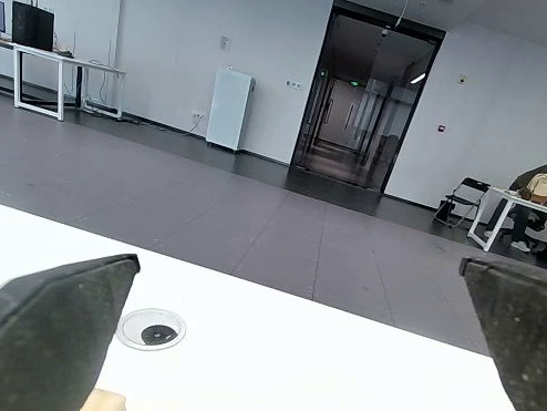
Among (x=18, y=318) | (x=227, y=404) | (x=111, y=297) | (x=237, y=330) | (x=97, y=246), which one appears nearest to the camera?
(x=18, y=318)

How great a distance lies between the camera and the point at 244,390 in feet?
0.860

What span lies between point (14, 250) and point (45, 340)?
0.385 meters

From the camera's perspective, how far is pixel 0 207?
17.72 inches

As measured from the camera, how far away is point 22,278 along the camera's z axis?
66 mm

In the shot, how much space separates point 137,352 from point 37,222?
25.8cm

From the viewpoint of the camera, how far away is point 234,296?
38.4 centimetres

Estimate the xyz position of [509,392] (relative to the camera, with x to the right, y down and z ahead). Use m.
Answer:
(0.053, 0.042, 0.067)

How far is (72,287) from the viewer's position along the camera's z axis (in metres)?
0.071

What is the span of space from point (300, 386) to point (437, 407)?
136 millimetres

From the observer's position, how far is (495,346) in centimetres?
7.3

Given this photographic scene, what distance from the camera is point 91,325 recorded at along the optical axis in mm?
77

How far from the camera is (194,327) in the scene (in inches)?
12.60

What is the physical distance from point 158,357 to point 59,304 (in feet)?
0.793

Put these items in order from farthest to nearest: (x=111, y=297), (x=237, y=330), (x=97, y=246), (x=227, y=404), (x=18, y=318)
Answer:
(x=97, y=246)
(x=237, y=330)
(x=227, y=404)
(x=111, y=297)
(x=18, y=318)

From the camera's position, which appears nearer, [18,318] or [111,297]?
[18,318]

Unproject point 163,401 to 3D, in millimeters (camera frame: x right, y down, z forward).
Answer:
(-79, 141, 236)

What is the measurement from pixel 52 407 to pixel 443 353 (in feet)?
1.371

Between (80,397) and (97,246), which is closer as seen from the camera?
(80,397)

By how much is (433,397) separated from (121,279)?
0.333 m

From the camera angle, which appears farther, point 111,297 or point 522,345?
point 111,297

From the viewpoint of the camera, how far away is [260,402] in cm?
25.4

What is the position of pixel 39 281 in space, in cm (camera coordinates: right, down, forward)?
(-4.3, 1.4, 6.4)
